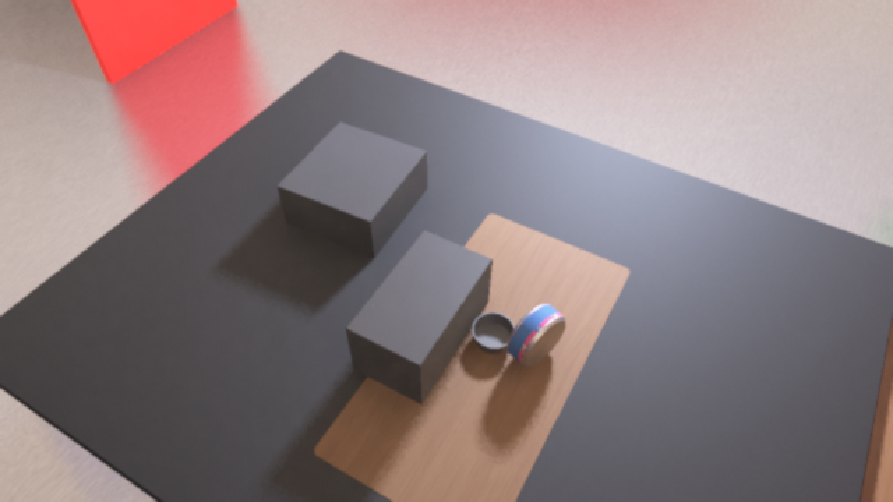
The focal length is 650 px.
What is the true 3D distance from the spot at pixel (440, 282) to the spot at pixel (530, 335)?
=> 137 millimetres.
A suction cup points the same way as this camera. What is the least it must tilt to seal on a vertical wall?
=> 49°.
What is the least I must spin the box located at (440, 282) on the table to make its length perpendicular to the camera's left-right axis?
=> 29°.
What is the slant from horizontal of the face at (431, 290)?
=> 0°.
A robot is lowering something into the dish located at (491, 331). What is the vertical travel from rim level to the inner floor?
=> 19 millimetres.
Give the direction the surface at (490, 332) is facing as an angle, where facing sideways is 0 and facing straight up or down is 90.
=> 90°.
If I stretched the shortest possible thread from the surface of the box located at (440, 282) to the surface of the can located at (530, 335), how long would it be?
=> 64 millimetres.
